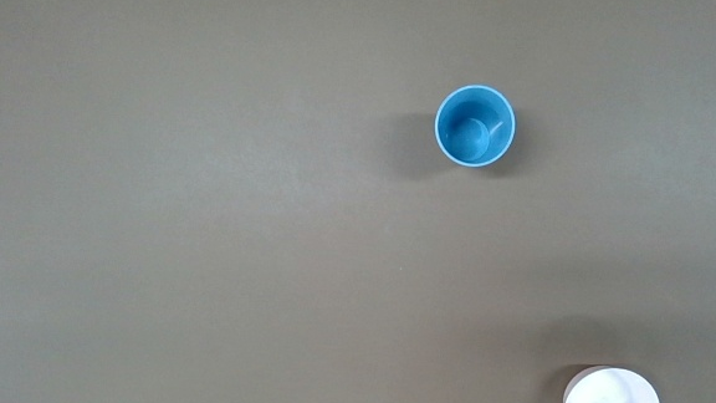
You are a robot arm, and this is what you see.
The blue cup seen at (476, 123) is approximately 9 centimeters in width.
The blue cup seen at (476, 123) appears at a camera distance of 58 centimeters.
